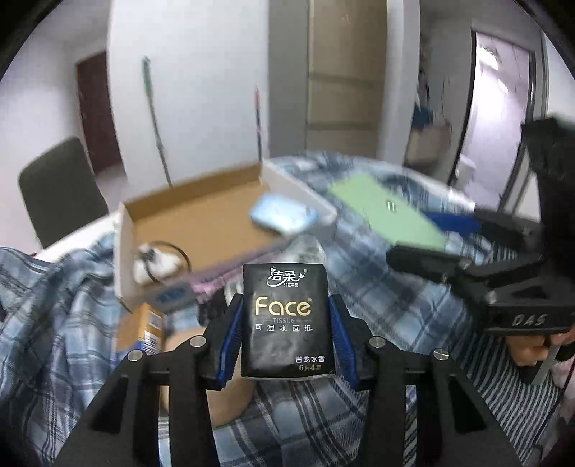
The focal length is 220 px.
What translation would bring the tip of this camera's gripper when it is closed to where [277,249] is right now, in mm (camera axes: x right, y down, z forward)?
(-9, -28, 87)

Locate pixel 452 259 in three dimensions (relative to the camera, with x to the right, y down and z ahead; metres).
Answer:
(0.089, 0.009, 0.094)

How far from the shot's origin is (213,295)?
6.87 inches

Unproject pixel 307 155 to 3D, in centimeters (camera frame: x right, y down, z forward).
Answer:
(4.9, -20.9, 50.0)

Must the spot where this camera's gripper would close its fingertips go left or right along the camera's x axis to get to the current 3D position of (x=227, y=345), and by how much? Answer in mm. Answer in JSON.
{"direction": "left", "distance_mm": 24}

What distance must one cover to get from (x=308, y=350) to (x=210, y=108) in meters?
1.366

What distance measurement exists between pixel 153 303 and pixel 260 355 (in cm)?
12.9

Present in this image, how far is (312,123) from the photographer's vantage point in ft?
3.066

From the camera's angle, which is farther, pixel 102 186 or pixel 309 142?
pixel 102 186

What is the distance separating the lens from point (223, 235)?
10.62 inches

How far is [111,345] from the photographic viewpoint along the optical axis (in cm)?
14.6

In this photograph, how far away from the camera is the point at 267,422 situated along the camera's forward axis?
0.117 m

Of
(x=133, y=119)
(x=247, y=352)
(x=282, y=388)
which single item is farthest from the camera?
(x=133, y=119)

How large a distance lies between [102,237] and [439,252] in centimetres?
40.2

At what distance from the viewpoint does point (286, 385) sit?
139 millimetres

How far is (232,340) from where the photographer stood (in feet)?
0.283

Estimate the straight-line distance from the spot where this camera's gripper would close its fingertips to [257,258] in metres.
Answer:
0.084

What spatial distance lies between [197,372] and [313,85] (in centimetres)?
107.1

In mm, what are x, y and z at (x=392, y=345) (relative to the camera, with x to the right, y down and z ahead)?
(42, 40, 73)

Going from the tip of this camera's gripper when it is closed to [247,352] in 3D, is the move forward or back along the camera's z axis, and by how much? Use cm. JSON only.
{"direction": "back", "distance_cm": 3.2}

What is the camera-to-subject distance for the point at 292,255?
21.0 cm

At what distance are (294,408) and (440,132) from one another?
92.22 inches

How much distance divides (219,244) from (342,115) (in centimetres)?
102.9

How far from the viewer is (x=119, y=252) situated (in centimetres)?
18.6

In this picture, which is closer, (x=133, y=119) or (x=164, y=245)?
(x=164, y=245)

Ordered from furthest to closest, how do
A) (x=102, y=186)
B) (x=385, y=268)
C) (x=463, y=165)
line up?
(x=102, y=186) > (x=463, y=165) > (x=385, y=268)

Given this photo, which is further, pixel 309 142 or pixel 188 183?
pixel 309 142
